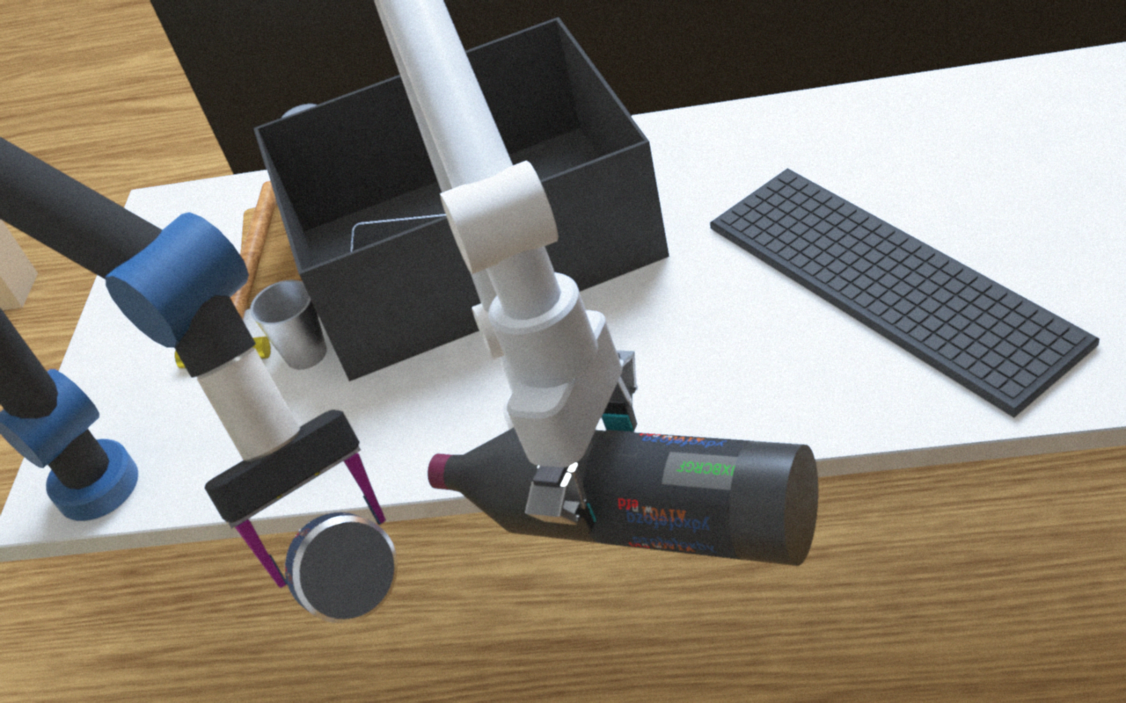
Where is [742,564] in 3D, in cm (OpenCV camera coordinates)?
(29.5, 35.2, 204.8)

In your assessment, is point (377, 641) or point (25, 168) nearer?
point (25, 168)

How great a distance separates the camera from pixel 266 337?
4.820ft

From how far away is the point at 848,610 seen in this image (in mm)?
1953

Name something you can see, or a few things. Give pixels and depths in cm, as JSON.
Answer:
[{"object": "bottle", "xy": [658, 493], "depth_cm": 89.9}, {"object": "keyboard", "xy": [907, 291], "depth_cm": 132.8}]

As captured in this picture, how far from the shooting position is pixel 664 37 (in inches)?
77.39

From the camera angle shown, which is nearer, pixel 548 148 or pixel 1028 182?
pixel 1028 182

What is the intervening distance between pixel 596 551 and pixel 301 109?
3.026 ft

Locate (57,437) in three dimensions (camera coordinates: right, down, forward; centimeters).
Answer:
(-51.6, 8.8, 126.7)

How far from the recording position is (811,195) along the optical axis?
1.46 m

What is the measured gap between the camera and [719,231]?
1.47m

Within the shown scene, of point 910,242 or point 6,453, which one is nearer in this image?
point 910,242

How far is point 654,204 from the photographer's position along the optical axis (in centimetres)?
140.1

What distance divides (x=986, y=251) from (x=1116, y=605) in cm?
79.6

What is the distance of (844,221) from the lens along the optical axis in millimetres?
1421

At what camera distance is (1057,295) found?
1.31m

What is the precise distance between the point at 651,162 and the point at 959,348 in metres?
0.38

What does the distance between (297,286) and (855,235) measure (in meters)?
0.64
